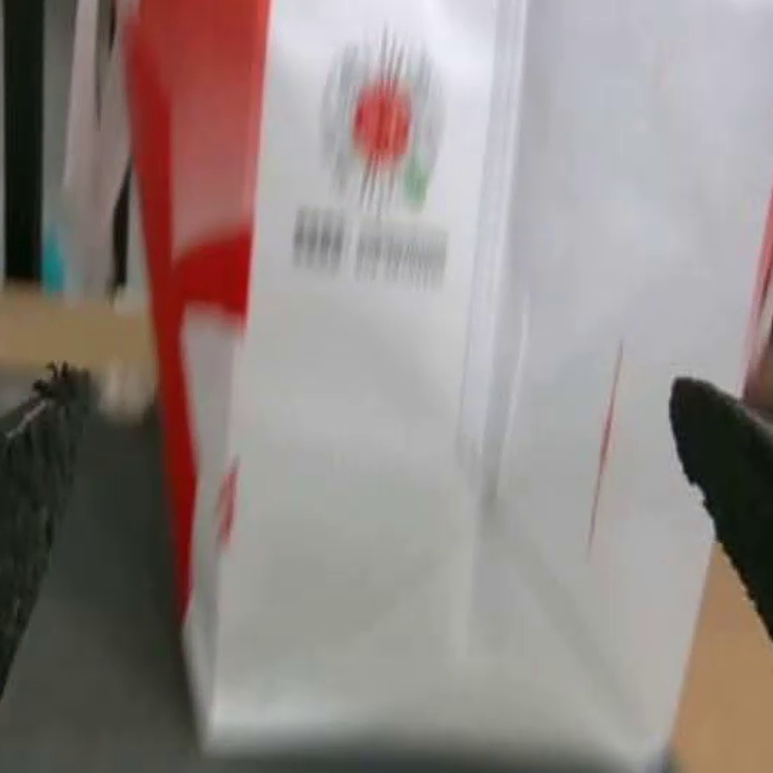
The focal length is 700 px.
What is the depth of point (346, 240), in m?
0.27
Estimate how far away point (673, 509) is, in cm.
29.2
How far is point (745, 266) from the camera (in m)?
0.27
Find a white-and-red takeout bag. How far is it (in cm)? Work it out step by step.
Location: (482, 350)
Endpoints: (155, 334), (759, 334)
Size in pixels = 759 − 155 = 604 px
True size ≈ 25.3 cm
Depth = focal length × true size ÷ size in pixels = 700 × 25.3 ÷ 604 = 29.3 cm
